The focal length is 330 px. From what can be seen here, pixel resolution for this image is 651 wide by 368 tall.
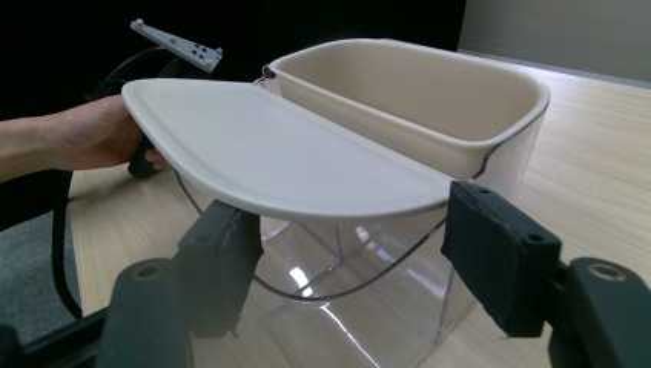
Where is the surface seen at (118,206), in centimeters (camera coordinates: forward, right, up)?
(35.5, -22.0, -2.4)

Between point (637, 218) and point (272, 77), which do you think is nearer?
point (272, 77)

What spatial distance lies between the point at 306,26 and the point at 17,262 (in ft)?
4.544

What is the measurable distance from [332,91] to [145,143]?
0.760 ft

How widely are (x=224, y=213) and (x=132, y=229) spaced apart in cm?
29.1

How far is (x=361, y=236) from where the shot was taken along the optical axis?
10.63 inches

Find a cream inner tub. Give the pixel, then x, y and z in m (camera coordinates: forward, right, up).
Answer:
(407, 92), at (0.224, 0.056, 0.061)

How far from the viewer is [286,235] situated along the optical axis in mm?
286

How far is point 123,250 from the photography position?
0.300 metres

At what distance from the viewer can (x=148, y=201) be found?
1.161 feet

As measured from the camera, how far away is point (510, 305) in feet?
0.236

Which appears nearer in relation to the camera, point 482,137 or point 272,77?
point 482,137

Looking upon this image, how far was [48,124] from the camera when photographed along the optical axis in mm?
301

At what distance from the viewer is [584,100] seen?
0.400 m

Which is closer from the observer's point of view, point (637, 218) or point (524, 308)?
point (524, 308)

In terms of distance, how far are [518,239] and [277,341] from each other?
0.609ft

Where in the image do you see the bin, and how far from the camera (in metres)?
(369, 305), 0.225 metres

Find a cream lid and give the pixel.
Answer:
[269, 154]

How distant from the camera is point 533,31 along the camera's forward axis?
1.516 m

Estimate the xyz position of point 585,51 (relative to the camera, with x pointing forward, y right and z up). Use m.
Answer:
(1.406, 1.107, 0.563)
